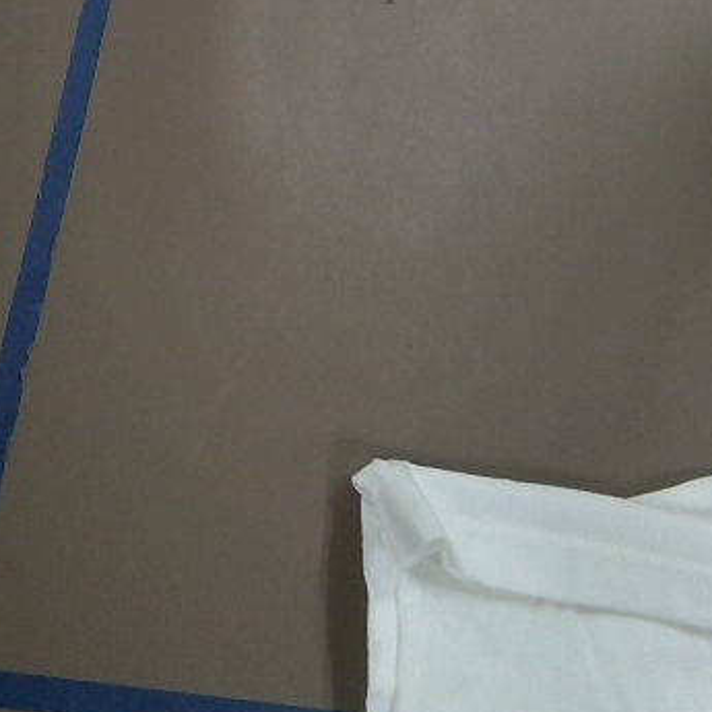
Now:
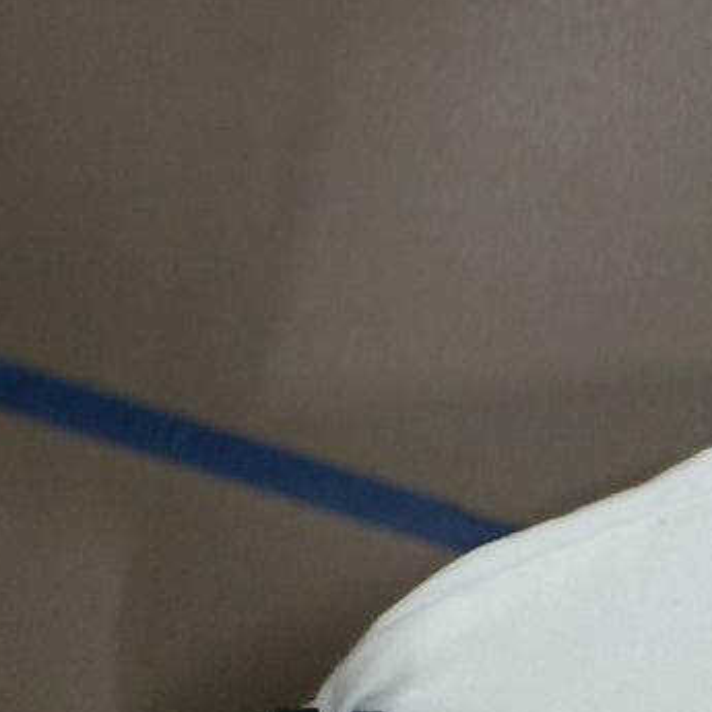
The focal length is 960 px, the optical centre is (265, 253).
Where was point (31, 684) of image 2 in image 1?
out of view
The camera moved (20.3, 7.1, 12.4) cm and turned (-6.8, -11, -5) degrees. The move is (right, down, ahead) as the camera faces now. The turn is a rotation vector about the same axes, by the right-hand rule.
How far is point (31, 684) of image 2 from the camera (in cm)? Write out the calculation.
Same point in image 1: out of view, so can't triangulate
Estimated depth ≈ 19.4 cm
